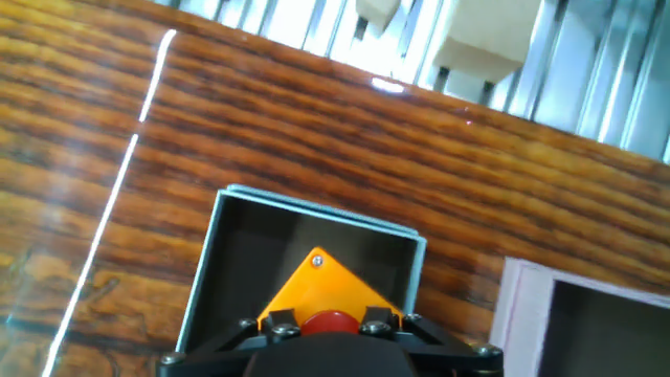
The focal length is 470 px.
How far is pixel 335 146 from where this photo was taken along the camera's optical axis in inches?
15.68

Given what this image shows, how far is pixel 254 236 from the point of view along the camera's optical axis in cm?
38.6

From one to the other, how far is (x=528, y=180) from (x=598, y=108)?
0.287ft

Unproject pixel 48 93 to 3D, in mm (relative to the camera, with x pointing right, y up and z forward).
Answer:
(-243, 76, 398)

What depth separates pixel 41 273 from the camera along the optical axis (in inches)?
15.31

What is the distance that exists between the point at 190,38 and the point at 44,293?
0.242m

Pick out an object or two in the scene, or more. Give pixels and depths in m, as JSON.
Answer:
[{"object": "blue box", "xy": [313, 214], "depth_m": 0.329}, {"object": "block", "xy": [490, 34], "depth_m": 0.351}]

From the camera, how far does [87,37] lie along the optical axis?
40.2cm

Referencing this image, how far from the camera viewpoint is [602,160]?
0.399 m

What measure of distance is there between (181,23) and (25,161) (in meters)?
0.173

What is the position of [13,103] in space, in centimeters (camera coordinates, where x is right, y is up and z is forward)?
(-27.3, 6.8, 39.7)

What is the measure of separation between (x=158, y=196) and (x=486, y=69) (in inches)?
11.34

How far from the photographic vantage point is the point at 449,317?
39.0 cm

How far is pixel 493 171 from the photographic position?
398 millimetres

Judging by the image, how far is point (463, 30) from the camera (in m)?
0.352
